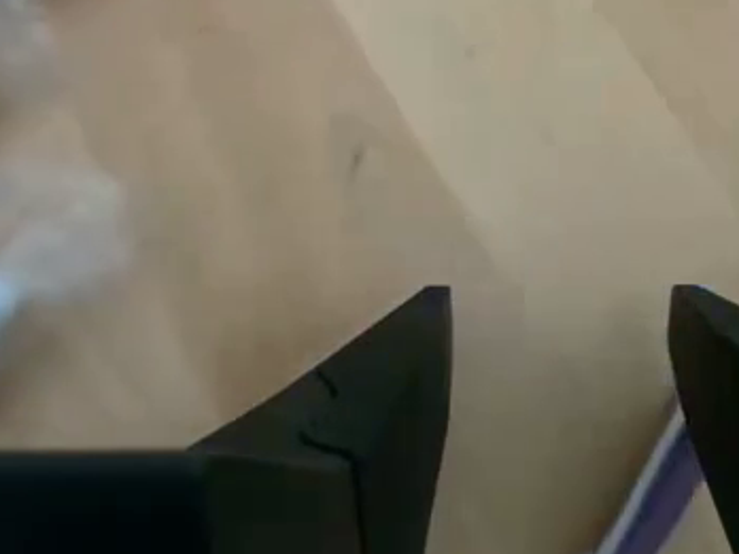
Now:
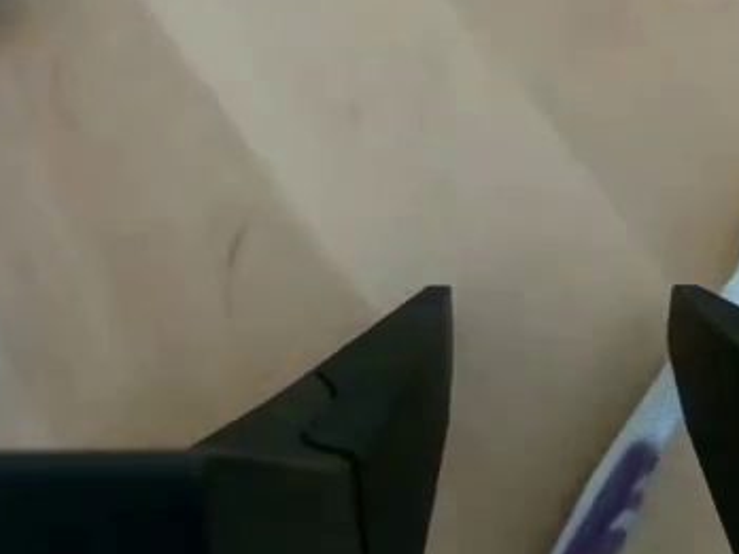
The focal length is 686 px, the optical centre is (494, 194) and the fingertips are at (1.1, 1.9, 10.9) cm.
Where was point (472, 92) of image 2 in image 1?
[579, 48]
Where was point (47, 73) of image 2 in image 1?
out of view
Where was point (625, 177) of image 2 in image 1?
[715, 136]
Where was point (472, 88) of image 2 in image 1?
[579, 44]
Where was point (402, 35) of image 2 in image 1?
out of view
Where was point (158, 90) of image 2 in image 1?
[293, 9]
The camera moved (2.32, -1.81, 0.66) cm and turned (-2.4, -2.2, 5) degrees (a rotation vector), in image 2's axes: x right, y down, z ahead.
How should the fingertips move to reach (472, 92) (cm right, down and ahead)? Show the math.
Match in image 1: (579, 48)
Lens distortion: small
Corrected for the turn = (579, 48) rotated by (2.4, 2.2, -5) degrees = (592, 9)
Shift in x = 592 - 472 = 120 px
Pixels from centre = 592 - 494 = 98 px
Depth = (focal length * move right - pixels from centre * move ahead) / shift = (686 * 2.32 - 98 * 0.66) / 120 = (1591.52 - 64.68) / 120 = 1526.84 / 120 = 12.7 cm
Right of the camera = (x - centre x) * depth / focal length = (472 - 494) * 12.7 / 686 = -0.4 cm
Down from the camera = (y - centre y) * depth / focal length = (92 - 194) * 12.7 / 686 = -1.9 cm
From the fingertips = (right, down, depth) - fingertips = (-0.4, -1.9, 12.7) - (1.1, 1.9, 10.9) = (-1.5, -3.8, 1.8) cm
Would closing now pinch that exact spot? no
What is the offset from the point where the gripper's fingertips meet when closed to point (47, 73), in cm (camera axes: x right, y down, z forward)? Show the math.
Match in image 1: out of view, so can't triangulate
Depth ~ 11.7 cm
Right of the camera = (x - centre x) * depth / focal length = (47 - 494) * 11.7 / 686 = -7.6 cm
Down from the camera = (y - centre y) * depth / focal length = (73 - 194) * 11.7 / 686 = -2.1 cm
From the fingertips = (right, down, depth) - fingertips = (-7.6, -2.1, 11.7) - (1.1, 1.9, 10.9) = (-8.7, -4.0, 0.8) cm
Would closing now pinch that exact spot? no
